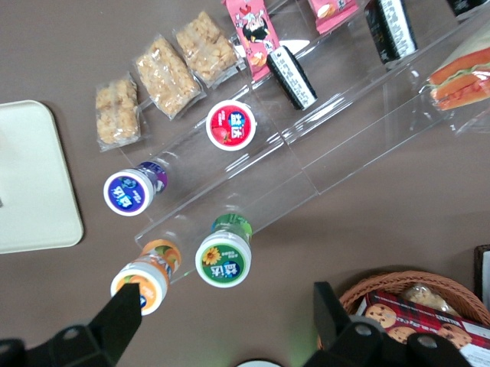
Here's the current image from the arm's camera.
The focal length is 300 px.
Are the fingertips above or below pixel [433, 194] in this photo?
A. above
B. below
B
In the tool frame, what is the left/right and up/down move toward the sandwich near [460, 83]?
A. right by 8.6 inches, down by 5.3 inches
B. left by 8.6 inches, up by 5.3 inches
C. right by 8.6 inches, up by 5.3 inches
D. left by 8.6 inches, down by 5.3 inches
C
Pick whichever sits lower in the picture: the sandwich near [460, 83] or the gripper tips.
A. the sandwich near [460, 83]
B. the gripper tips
B
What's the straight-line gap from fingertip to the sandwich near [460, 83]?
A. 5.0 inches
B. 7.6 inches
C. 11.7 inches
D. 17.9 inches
C
